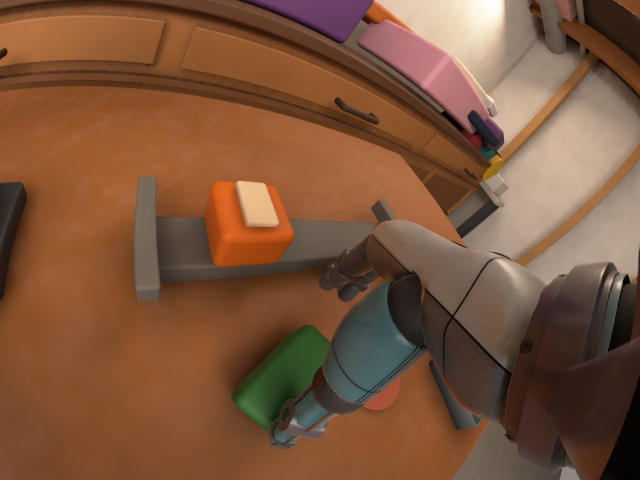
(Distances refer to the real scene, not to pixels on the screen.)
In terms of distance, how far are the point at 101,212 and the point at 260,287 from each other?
20.1cm

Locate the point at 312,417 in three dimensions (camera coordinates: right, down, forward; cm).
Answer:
(-0.4, 9.6, 11.5)

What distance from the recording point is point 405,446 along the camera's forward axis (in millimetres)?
222

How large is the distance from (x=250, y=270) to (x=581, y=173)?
3038 mm

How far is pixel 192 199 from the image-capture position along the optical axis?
28.6 cm

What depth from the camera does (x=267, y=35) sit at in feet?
1.789

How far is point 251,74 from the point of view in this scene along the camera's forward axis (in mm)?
625

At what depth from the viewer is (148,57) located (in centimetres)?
43.8

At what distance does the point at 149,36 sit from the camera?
39.2 cm

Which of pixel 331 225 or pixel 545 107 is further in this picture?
pixel 545 107

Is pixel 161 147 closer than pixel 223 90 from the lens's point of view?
Yes

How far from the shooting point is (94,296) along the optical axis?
0.161 m

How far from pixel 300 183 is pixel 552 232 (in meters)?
2.648

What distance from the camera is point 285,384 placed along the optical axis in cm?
16.4

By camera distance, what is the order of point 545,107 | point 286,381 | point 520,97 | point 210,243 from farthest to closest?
point 520,97, point 545,107, point 210,243, point 286,381

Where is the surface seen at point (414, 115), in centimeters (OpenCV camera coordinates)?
(43.8, -57.7, 103.3)

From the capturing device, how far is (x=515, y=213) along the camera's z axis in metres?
2.168

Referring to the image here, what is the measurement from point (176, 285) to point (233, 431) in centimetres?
14.4

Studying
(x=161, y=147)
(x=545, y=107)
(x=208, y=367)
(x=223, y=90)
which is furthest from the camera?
(x=545, y=107)

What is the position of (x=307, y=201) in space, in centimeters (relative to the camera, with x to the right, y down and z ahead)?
(-2.0, -6.1, 40.3)

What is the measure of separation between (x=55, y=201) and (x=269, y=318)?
28.4cm

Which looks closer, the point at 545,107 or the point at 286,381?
the point at 286,381
